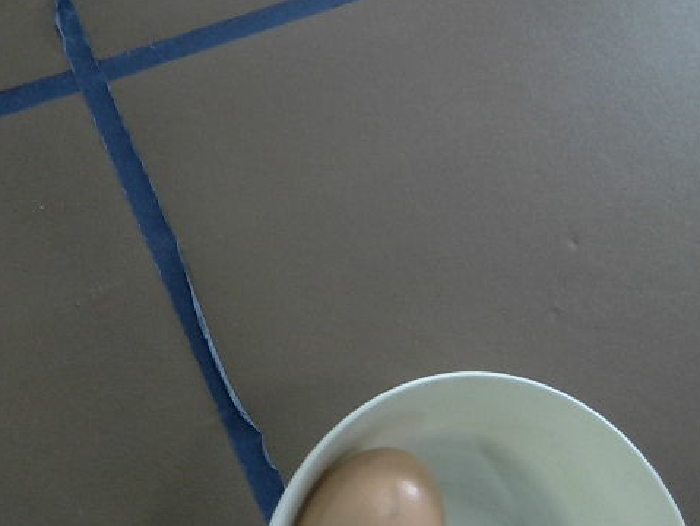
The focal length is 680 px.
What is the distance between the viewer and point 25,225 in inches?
9.25

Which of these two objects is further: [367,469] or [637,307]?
[637,307]

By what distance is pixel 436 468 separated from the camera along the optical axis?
221 millimetres

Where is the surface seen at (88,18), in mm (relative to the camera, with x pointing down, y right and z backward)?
(-95, -101, -262)

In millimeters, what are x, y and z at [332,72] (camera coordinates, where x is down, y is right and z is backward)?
(-76, -7, -270)

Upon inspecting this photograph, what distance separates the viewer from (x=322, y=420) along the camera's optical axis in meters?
0.23

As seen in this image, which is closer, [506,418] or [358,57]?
[506,418]

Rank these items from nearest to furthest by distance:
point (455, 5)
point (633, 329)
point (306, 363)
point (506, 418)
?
point (506, 418) < point (306, 363) < point (633, 329) < point (455, 5)

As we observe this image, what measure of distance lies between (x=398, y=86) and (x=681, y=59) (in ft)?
0.43

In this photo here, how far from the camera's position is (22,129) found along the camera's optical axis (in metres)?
0.24

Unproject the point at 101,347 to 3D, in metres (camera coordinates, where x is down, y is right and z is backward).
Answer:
(0.028, -0.082, -0.226)

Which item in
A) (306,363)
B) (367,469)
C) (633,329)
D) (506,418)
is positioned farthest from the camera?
(633,329)

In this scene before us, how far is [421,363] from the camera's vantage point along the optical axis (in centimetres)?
24.0

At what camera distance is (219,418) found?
0.738ft

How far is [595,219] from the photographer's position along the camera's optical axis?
0.877 feet

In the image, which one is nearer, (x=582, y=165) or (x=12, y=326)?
(x=12, y=326)

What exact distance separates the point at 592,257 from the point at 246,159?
0.14 metres

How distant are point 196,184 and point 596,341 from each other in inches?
6.24

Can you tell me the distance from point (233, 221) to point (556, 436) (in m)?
0.13

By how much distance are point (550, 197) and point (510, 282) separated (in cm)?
4.0

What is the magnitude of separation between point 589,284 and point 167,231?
0.16 meters

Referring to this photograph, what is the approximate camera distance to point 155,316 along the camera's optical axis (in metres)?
0.23

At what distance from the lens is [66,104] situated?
0.25 m
